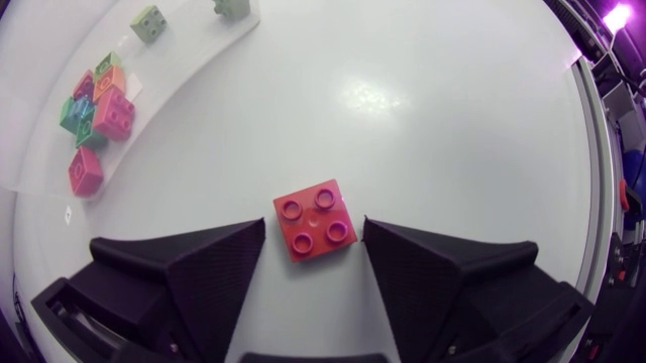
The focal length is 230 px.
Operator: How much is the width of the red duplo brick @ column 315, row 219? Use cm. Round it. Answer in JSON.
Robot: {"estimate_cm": 3}
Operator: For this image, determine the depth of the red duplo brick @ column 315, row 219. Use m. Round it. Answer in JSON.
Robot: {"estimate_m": 0.10}
